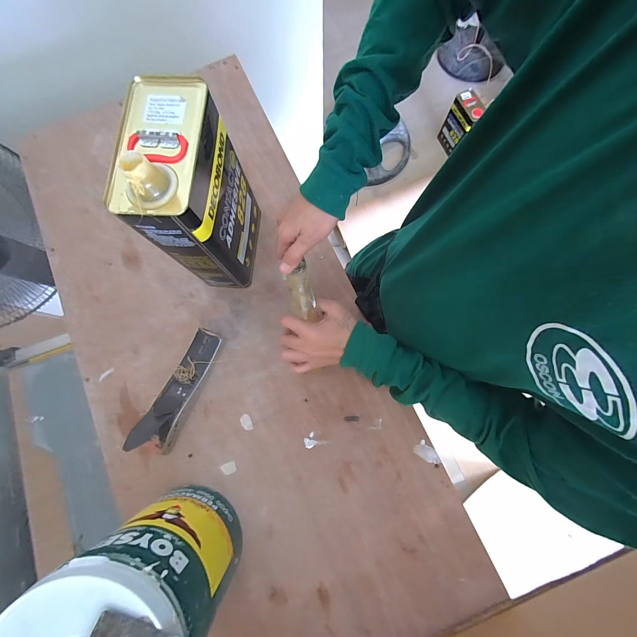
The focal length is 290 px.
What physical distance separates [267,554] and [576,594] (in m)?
0.412

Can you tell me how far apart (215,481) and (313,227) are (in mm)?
421

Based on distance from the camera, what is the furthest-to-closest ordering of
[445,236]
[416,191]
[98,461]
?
[416,191] → [98,461] → [445,236]

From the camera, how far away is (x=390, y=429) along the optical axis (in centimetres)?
46.5

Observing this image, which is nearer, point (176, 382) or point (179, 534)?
point (179, 534)

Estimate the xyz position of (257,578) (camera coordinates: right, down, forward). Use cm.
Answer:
(-9.2, 39.1, 43.0)

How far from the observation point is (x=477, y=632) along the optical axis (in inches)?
15.10

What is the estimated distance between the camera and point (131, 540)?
0.997 ft

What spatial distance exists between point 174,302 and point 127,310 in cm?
8.6

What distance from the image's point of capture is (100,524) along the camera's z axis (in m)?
0.450

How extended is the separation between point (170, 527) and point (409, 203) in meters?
1.454

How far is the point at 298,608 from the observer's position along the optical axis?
422 millimetres

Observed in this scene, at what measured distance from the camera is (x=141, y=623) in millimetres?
240

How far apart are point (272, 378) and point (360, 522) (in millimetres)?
261

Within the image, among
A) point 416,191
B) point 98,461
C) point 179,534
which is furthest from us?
point 416,191

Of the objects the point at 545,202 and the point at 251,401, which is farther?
the point at 251,401

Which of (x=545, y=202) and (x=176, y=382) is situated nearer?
(x=545, y=202)

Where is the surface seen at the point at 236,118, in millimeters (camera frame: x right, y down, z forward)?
(-173, -424, 606)

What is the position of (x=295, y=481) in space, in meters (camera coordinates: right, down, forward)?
(-0.037, 0.260, 0.455)

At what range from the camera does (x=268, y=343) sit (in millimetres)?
502

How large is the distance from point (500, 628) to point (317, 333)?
45.2 centimetres

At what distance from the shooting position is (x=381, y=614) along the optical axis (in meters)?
0.418

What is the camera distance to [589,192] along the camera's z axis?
0.157 m
